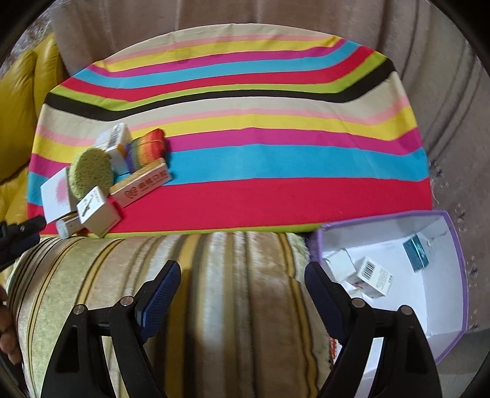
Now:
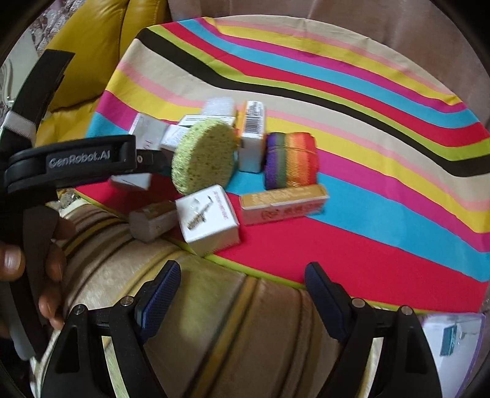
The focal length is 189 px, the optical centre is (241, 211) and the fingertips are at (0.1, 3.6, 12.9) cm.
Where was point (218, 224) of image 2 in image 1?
[95, 207]
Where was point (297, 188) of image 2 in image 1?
[143, 168]
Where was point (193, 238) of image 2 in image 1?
[84, 221]
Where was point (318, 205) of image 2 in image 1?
[164, 173]
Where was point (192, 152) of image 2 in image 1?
[75, 172]
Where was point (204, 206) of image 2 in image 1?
[89, 201]
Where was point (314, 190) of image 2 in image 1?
[154, 164]
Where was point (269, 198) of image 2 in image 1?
[125, 182]
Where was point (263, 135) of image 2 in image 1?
[118, 145]
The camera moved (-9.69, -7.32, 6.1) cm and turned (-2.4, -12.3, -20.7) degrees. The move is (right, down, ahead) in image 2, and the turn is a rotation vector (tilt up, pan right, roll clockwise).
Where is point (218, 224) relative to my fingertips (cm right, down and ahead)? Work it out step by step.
In image 1: (95, 207)
Lens distortion: too large to triangulate
Depth by eye ≈ 13.6 cm
Right of the camera = (x − centre x) × depth / focal length = (218 − 241) × 13.6 / 189 = -1.7 cm
Down from the camera = (y − centre y) × depth / focal length = (224 − 211) × 13.6 / 189 = 0.9 cm
From the fingertips = (right, down, depth) − fingertips = (-1.7, 0.9, 13.6) − (0.1, 3.6, 12.9) = (-1.8, -2.7, 0.7) cm
Is that point where the fingertips would close? no
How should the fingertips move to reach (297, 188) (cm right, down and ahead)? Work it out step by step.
In image 1: (143, 168)
Lens distortion: too large to triangulate
Depth by eye ≈ 15.9 cm
Right of the camera = (x − centre x) × depth / focal length = (297 − 241) × 15.9 / 189 = 4.7 cm
Down from the camera = (y − centre y) × depth / focal length = (188 − 211) × 15.9 / 189 = -1.9 cm
From the fingertips = (right, down, depth) − fingertips = (4.7, -1.9, 15.9) − (0.1, 3.6, 12.9) = (4.6, -5.5, 3.0) cm
Is that point where the fingertips would close? no
